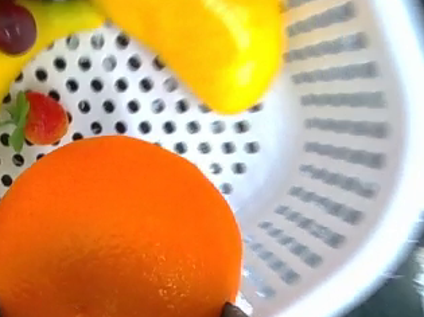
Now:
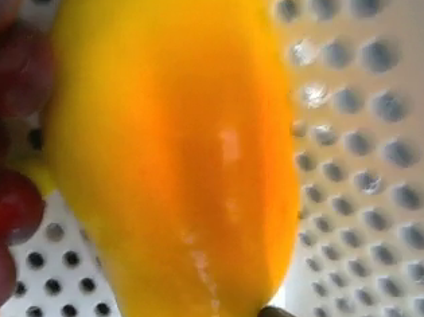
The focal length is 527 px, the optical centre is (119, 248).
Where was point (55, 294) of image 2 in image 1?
[111, 114]
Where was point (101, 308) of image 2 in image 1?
[144, 130]
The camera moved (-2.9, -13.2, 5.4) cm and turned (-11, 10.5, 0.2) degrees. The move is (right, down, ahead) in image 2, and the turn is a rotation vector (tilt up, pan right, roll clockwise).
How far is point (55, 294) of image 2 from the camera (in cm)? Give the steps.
Same point in image 1: (111, 114)
Lens distortion: small
Corrected for the turn = (111, 114) rotated by (11, -10.5, -0.2) degrees = (8, -5)
Disparity in y = -5 - 294 = -299 px
Pixels from centre = -5 - 248 = -253 px
Depth = (focal length × move down - pixels from centre × move ahead) / disparity = (527 × (-13.2) - (-253) × 5.4) / (-299) = (-6956.4 - (-1366.2)) / (-299) = -5590.2 / (-299) = 18.7 cm
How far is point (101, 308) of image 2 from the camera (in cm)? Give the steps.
Same point in image 1: (144, 130)
Lens distortion: small
Corrected for the turn = (144, 130) rotated by (11, -10.5, -0.2) degrees = (44, 16)
Disparity in y = 16 - 308 = -292 px
Pixels from centre = 16 - 248 = -232 px
Depth = (focal length × move down - pixels from centre × move ahead) / disparity = (527 × (-13.2) - (-232) × 5.4) / (-292) = (-6956.4 - (-1252.8)) / (-292) = -5703.6 / (-292) = 19.5 cm
